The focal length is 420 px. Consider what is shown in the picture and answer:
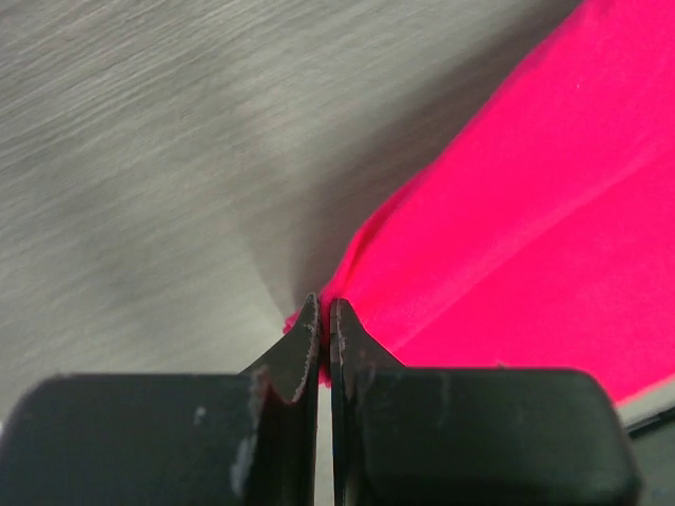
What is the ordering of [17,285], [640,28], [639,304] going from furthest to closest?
[639,304] → [17,285] → [640,28]

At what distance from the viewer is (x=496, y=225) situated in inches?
10.65

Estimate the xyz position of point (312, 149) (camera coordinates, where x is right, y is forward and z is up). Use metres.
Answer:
(-0.017, 0.270, 0.069)

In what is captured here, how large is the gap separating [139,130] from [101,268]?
96mm

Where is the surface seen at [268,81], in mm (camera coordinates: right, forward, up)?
(-44, 257, 108)

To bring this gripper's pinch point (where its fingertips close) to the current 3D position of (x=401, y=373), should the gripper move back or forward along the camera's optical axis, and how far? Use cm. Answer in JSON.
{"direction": "back", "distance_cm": 11.3}

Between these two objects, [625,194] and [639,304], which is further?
[639,304]

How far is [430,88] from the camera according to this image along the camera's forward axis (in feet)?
0.872

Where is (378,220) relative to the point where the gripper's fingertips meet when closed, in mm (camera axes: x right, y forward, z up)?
(29, 123, 41)

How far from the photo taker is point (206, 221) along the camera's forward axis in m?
0.276

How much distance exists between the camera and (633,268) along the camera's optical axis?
0.984ft

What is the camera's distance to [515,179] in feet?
0.867

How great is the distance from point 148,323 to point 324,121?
18.4 centimetres

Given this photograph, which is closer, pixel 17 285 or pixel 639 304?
pixel 17 285

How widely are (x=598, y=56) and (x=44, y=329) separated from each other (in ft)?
1.324

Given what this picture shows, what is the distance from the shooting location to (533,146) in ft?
0.851

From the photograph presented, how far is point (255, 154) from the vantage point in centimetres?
26.8

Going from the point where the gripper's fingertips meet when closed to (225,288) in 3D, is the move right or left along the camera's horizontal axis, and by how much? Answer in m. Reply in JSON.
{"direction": "left", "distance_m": 0.075}

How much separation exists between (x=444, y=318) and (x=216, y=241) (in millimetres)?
167

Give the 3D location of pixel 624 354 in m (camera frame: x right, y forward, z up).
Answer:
(0.223, 0.319, -0.078)

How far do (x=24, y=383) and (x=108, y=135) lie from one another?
18.9cm

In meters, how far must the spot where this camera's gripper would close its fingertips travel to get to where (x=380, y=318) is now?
0.131

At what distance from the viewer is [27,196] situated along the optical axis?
10.36 inches

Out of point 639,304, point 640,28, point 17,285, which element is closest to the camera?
point 640,28

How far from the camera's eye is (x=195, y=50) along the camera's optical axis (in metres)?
0.250
